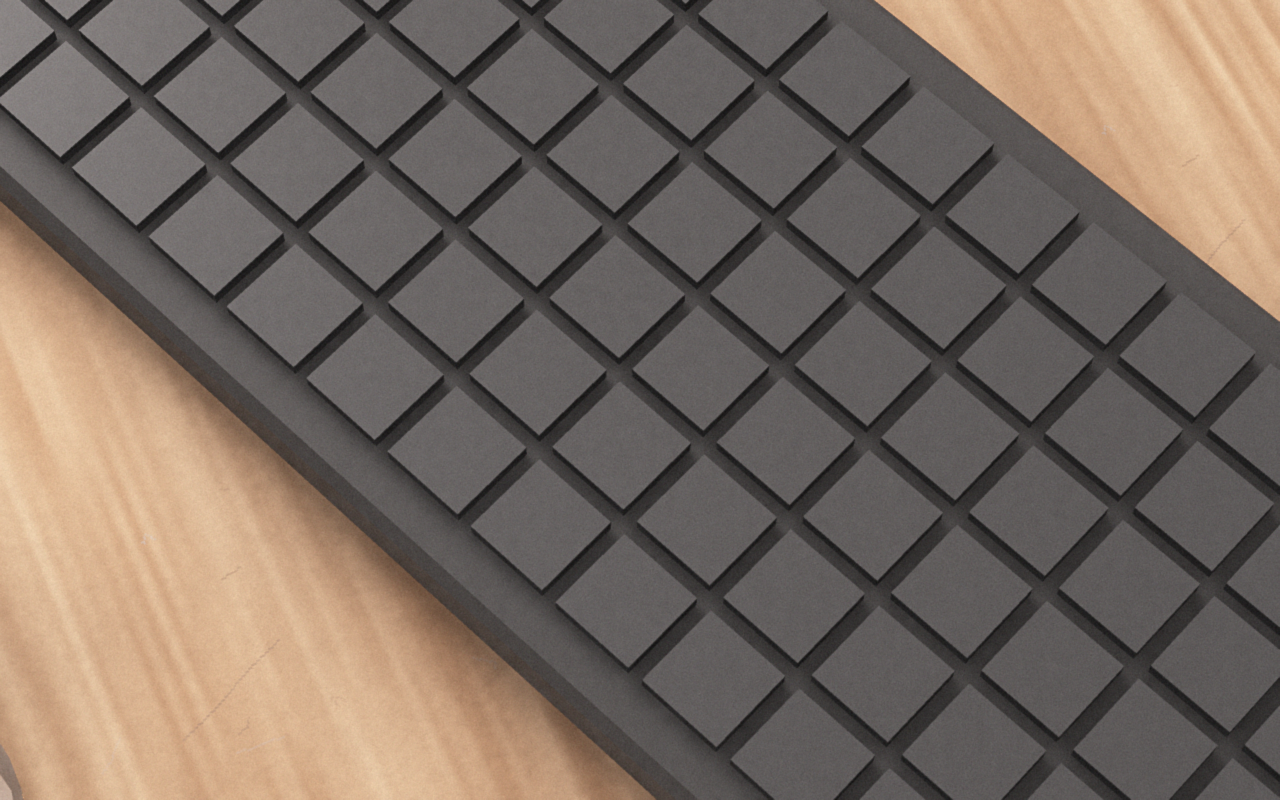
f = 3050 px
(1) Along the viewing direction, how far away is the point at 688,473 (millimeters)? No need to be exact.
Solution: 496 mm
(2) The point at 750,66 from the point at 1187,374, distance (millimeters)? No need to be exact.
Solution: 93 mm
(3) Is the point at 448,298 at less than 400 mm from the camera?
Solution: No
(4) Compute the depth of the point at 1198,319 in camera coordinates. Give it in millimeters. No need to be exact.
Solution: 507 mm
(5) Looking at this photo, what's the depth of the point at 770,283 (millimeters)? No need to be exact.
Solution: 509 mm
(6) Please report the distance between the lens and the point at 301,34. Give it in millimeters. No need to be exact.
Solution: 528 mm
